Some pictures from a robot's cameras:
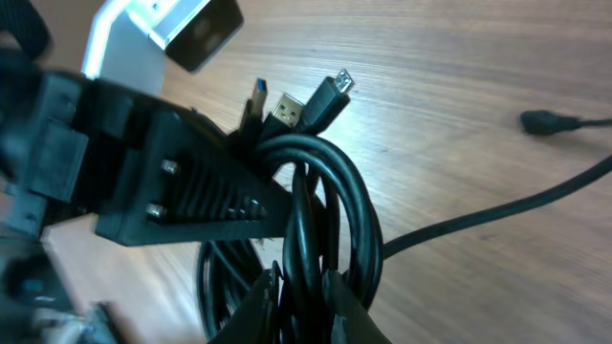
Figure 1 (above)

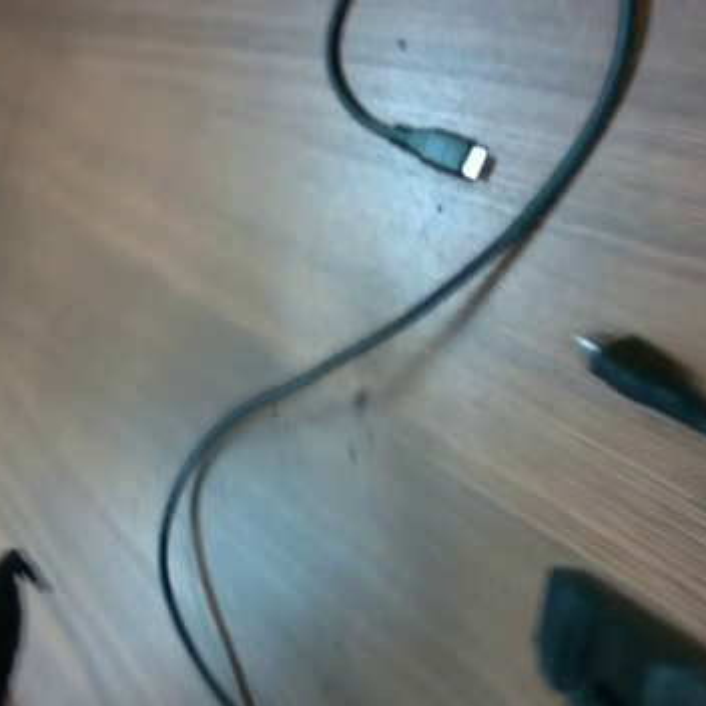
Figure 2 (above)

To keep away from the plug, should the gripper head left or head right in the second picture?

left

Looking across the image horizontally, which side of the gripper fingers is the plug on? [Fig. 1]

right

